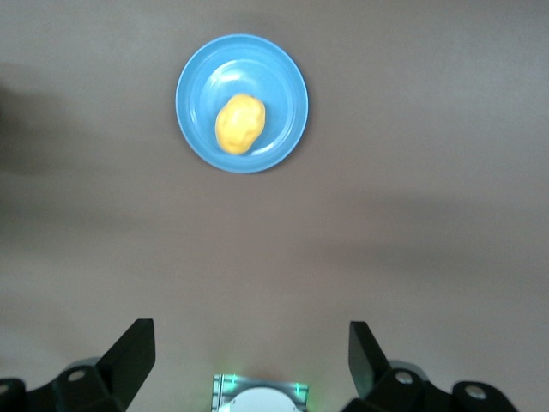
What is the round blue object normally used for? It is normally used for holding or serving food.
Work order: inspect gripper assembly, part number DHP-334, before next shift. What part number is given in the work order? DHP-334
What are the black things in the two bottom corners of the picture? They are the fingers of the gripper.
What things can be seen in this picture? A blue plate, a yellow potato-like lump, black gripper fingers and a white rounded part with green lights
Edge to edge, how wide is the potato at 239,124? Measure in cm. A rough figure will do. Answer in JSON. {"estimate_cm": 9}
